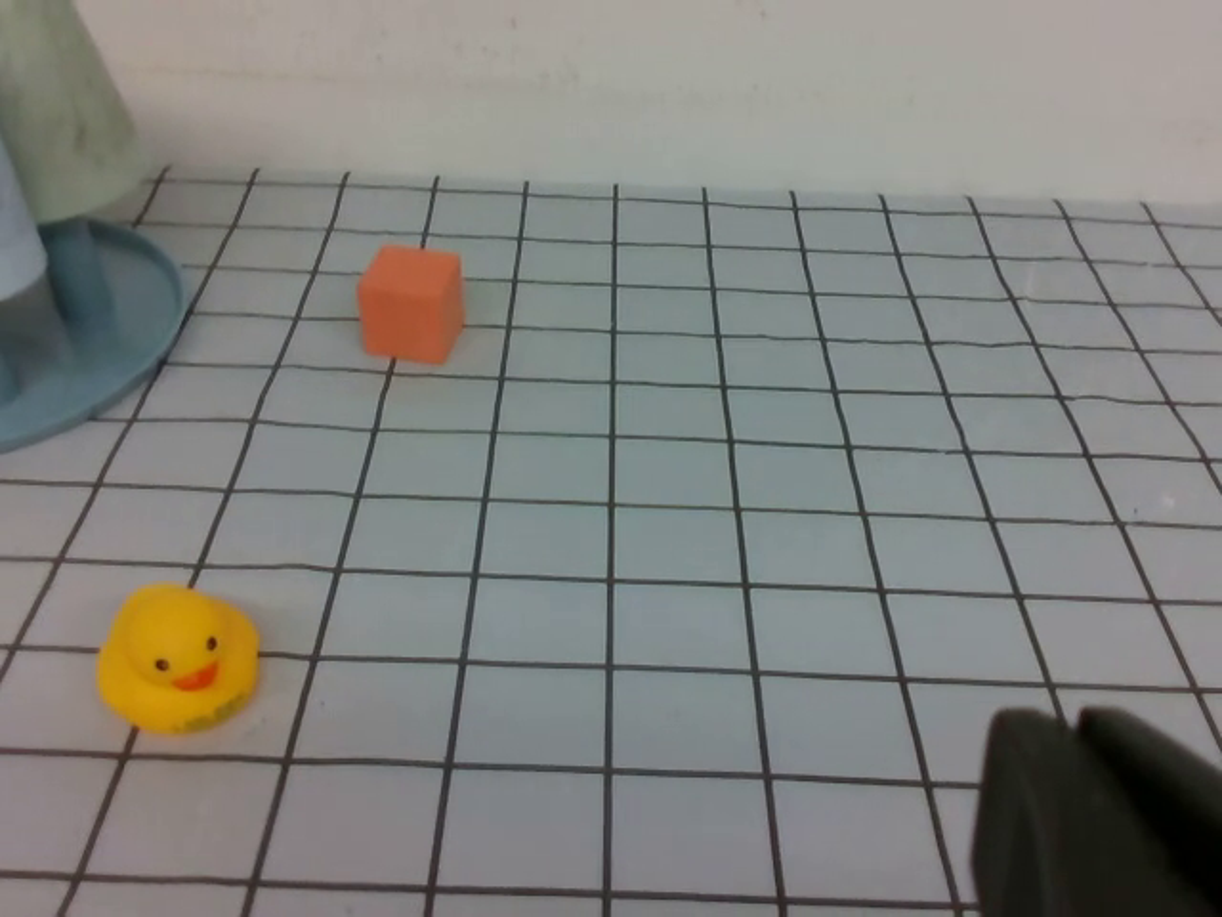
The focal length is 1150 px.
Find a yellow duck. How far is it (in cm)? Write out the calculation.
Position in the image: (180, 650)
Opposite edges: (112, 630), (249, 698)
Size in pixels = sqrt((249 - 112)^2 + (698 - 630)^2) = 153 px
Actual size ≈ 4.4 cm
Depth = focal length * actual size / size in pixels = 1150 * 4.4 / 153 = 33.1 cm
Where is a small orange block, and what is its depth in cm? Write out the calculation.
Position in the image: (409, 291)
Opposite edges: (403, 357), (418, 249)
Size in pixels = sqrt((418 - 403)^2 + (357 - 249)^2) = 109 px
Actual size ≈ 4.5 cm
Depth = focal length * actual size / size in pixels = 1150 * 4.5 / 109 = 47.5 cm
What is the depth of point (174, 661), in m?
0.32
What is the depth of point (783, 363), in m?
0.49
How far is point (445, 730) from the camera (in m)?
0.34
